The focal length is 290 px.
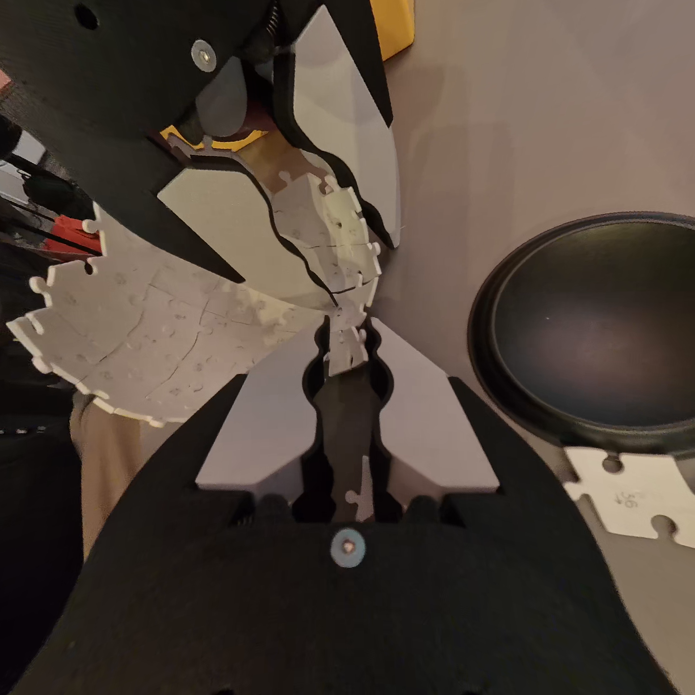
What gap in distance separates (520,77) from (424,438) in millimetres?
184

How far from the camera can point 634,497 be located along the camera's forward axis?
0.09 metres

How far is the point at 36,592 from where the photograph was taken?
20.9cm

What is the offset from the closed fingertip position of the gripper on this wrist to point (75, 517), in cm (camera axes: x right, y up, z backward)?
(-23.5, -16.1, -9.8)

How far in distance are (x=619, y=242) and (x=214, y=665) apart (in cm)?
14.9

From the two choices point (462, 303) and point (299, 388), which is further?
point (462, 303)

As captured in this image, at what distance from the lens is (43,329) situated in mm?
105

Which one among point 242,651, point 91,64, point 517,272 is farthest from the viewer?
point 517,272

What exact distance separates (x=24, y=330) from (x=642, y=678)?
169mm

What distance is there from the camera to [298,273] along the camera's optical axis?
0.418 feet

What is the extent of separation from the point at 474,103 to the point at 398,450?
0.602ft

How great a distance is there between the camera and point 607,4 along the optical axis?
0.13 m

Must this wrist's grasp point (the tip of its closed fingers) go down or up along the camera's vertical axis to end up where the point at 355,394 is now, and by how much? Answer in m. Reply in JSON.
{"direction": "down", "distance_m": 0.039}

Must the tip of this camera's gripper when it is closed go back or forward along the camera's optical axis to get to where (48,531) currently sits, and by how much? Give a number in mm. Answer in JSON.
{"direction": "forward", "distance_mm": 80}

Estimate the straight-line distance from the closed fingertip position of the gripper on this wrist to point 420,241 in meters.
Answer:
0.06

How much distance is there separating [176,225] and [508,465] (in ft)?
0.39

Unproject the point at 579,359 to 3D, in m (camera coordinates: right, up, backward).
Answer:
(0.079, -0.004, -0.099)

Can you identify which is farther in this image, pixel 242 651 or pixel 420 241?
pixel 420 241

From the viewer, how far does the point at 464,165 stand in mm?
150

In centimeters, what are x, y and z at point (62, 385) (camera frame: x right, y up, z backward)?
(-45.2, -6.0, -46.1)

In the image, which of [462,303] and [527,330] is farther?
[462,303]

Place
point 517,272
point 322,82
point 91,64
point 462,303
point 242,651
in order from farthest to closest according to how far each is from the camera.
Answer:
point 462,303, point 517,272, point 322,82, point 91,64, point 242,651

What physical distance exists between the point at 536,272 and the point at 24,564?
0.37 meters

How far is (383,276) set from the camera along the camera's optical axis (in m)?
0.16

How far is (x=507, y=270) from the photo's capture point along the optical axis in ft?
0.40

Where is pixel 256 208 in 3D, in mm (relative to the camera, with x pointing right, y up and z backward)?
(-33, 50, -104)

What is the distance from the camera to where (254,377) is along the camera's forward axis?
0.09 m
